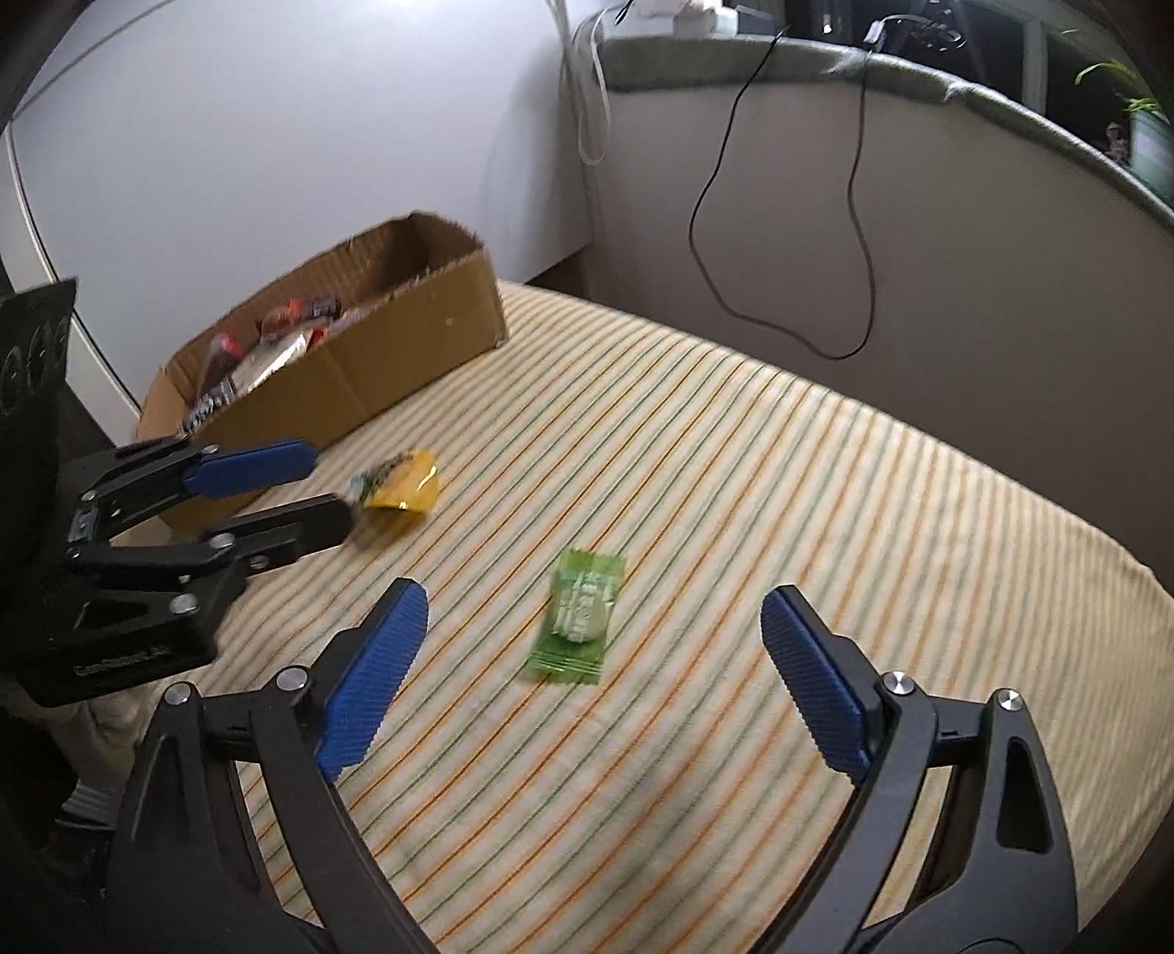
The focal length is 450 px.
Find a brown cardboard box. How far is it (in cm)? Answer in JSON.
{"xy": [442, 316], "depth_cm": 22.7}
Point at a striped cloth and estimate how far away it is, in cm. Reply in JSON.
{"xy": [650, 809], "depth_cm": 11.0}
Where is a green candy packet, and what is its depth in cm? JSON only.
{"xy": [569, 650], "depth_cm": 14.6}
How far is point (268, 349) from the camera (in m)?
0.247
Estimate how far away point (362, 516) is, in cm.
19.8
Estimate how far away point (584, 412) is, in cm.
21.9
